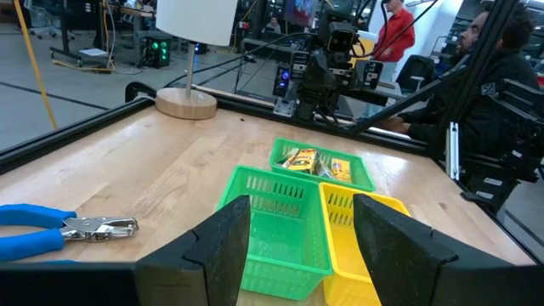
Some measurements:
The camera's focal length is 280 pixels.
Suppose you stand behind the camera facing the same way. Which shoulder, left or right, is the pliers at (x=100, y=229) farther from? right
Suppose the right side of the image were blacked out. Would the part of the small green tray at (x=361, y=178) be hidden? yes
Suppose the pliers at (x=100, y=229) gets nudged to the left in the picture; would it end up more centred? no
